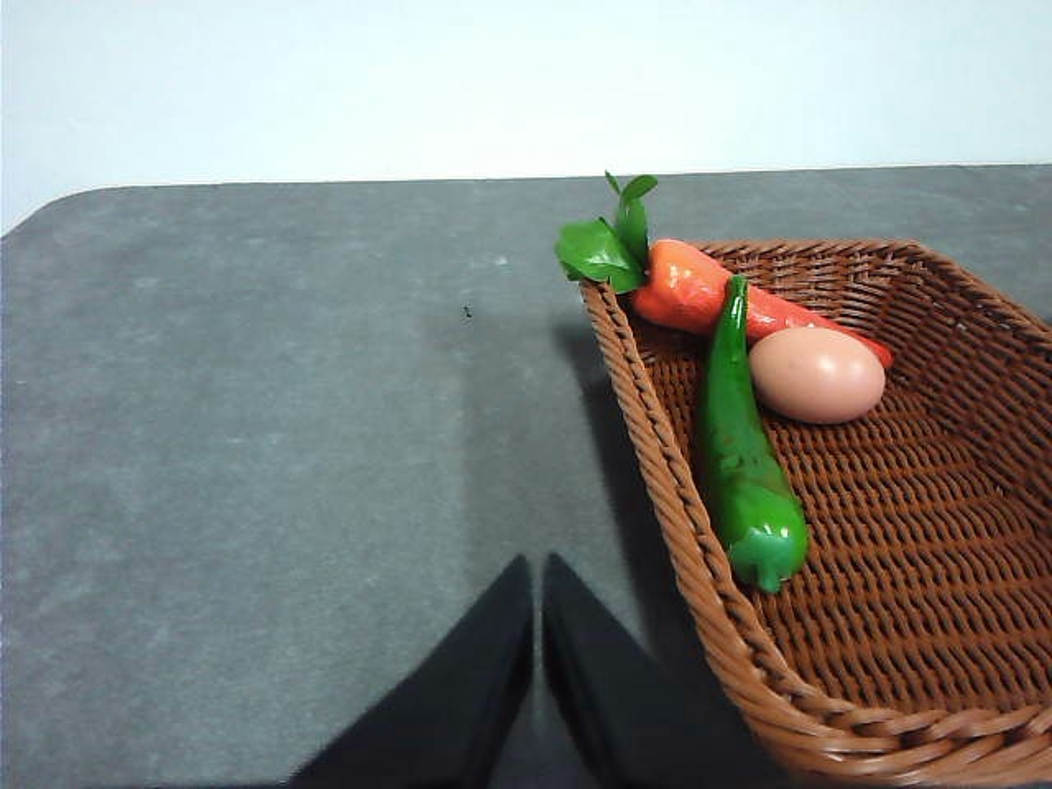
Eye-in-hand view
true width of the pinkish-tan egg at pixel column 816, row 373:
5.6 cm
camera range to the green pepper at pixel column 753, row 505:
25.8 cm
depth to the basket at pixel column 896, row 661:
24.6 cm
